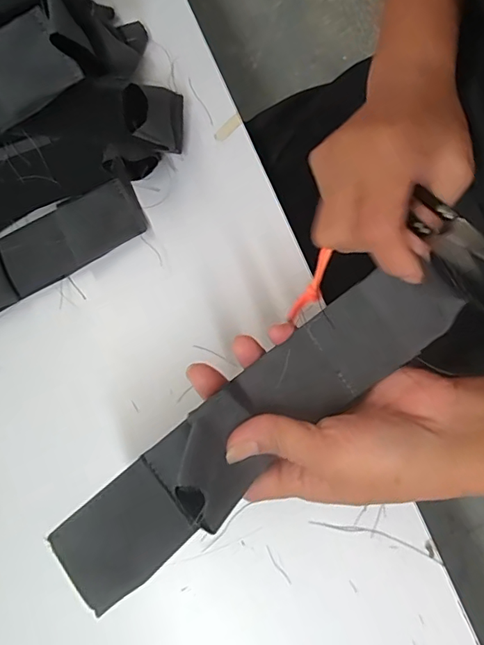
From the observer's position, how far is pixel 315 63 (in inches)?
47.21

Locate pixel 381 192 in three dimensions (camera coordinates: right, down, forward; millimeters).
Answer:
(59, -56, 195)

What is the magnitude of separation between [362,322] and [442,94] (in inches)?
4.58

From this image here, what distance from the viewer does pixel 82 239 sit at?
344mm

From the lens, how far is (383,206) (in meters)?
0.195

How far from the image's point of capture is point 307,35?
124.2 centimetres

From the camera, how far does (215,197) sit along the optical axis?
364mm

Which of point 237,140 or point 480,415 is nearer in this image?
point 480,415

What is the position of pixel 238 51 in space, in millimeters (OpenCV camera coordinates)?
(-7, -743, 1228)

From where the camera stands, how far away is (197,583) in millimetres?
337

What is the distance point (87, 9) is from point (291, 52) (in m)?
1.080

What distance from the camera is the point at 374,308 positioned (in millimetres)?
238

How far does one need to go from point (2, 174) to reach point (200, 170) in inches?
5.34

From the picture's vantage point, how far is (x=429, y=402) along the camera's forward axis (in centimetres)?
22.0

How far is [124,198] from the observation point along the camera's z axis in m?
0.350

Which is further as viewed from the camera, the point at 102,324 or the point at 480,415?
the point at 102,324

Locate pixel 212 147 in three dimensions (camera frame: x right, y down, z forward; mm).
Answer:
(-23, -140, 368)

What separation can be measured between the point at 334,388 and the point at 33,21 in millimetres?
280

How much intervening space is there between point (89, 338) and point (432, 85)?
270 mm

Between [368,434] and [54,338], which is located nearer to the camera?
[368,434]

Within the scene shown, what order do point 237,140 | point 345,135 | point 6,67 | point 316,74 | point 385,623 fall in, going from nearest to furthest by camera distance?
point 345,135 → point 6,67 → point 385,623 → point 237,140 → point 316,74

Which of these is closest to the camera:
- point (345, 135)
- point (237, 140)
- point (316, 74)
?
point (345, 135)

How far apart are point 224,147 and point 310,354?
19.8 centimetres
